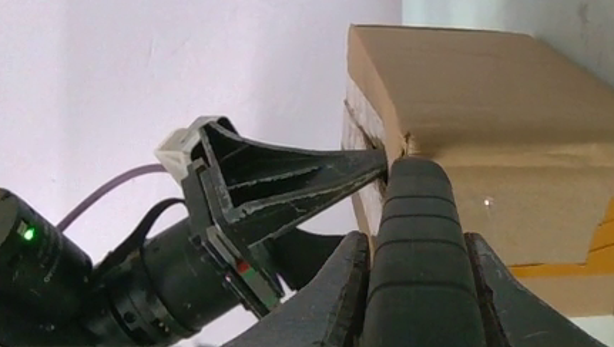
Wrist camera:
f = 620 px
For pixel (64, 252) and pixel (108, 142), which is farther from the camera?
pixel (108, 142)
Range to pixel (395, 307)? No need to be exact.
94 millimetres
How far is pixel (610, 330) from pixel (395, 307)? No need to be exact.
243 millimetres
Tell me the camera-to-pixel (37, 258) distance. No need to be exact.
302 millimetres
